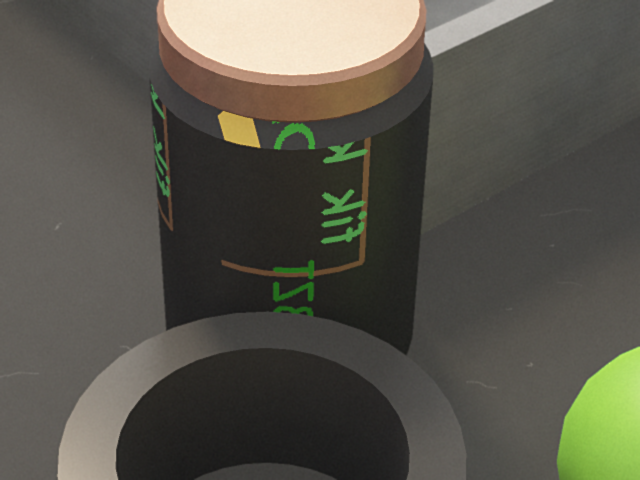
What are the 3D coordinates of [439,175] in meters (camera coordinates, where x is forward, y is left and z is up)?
(0.524, -0.041, 0.022)

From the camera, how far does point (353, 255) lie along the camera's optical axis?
427mm

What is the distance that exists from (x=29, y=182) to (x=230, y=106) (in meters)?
0.179

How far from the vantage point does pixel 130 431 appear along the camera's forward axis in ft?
1.338

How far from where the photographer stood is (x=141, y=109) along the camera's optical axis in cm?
59.0

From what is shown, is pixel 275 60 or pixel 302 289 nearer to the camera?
pixel 275 60

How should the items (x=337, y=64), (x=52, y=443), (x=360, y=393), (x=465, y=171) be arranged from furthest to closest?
(x=465, y=171)
(x=52, y=443)
(x=360, y=393)
(x=337, y=64)

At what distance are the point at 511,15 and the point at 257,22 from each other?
12.9cm

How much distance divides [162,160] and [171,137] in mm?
14

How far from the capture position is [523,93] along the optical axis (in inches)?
20.94

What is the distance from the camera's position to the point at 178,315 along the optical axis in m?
0.461

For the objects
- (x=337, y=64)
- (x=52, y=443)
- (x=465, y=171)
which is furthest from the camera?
(x=465, y=171)

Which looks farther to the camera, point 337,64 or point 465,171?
point 465,171

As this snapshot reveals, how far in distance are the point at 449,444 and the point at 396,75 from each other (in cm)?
9.8

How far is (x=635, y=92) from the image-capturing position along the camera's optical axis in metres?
0.582

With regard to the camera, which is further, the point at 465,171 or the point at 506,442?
the point at 465,171

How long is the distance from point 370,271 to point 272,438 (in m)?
0.058

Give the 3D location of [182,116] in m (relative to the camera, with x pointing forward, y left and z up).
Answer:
(0.407, 0.037, 0.033)

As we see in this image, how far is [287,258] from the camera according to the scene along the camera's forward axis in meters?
0.422

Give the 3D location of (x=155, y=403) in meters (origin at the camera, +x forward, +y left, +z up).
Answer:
(0.416, 0.045, -0.045)

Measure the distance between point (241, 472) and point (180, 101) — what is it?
115 millimetres

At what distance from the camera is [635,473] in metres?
0.387

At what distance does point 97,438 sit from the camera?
1.301ft
